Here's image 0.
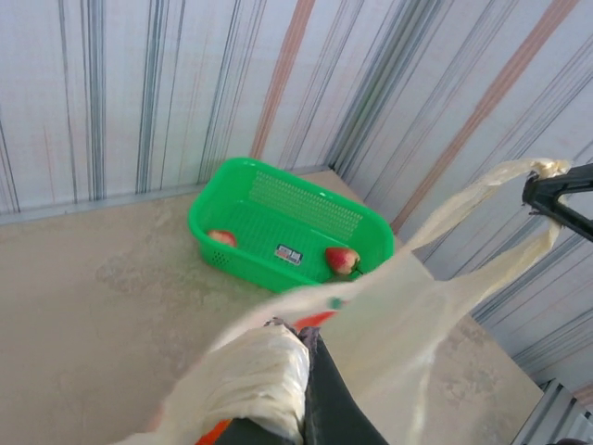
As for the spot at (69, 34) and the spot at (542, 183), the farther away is the spot at (69, 34).
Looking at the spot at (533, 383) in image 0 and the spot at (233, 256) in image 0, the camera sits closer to the spot at (233, 256) in image 0.
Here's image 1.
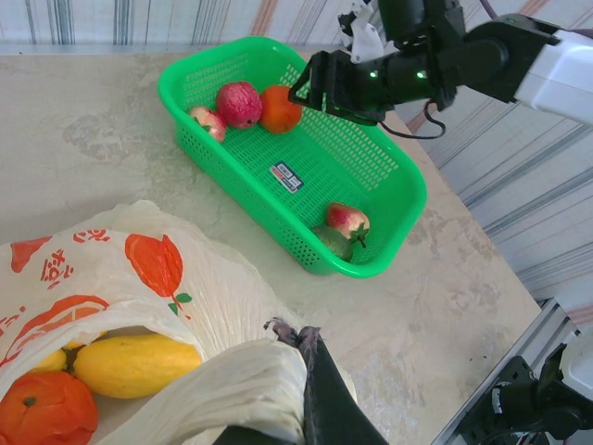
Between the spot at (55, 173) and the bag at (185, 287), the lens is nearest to the bag at (185, 287).
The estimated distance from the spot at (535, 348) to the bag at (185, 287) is 64.9 cm.
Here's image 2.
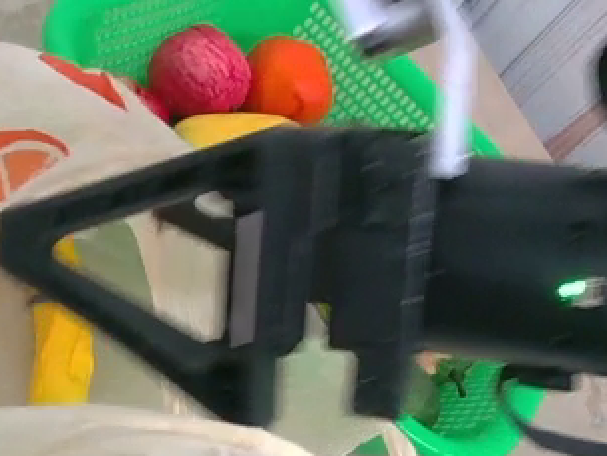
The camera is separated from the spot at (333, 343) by 17.5 cm.
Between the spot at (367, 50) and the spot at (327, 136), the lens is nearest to the spot at (327, 136).
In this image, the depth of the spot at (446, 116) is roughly 18.9 cm.
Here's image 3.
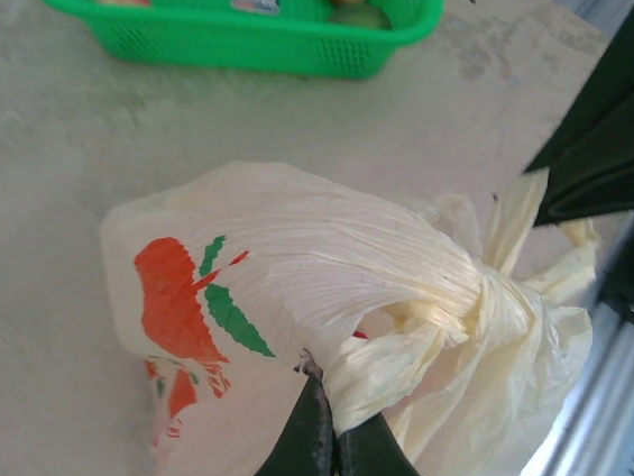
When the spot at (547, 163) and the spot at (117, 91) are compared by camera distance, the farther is the spot at (117, 91).
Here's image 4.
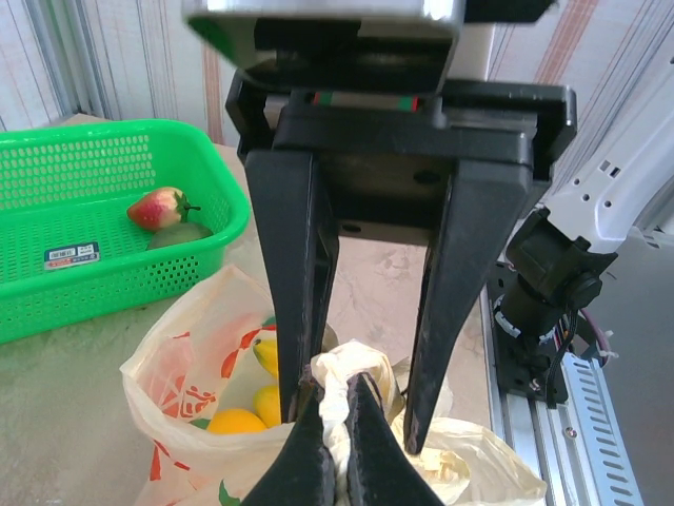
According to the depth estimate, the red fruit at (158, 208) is 48.5 cm from the camera.
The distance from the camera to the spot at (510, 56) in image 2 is 92.5 cm.
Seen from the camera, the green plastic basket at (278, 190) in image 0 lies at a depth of 77.4 cm.
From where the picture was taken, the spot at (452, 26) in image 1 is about 33.3 cm away.
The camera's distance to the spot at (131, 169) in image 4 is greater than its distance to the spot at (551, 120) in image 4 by 43.7 cm.
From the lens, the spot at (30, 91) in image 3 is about 43.3 cm away.
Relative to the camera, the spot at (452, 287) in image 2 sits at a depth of 18.8 cm.
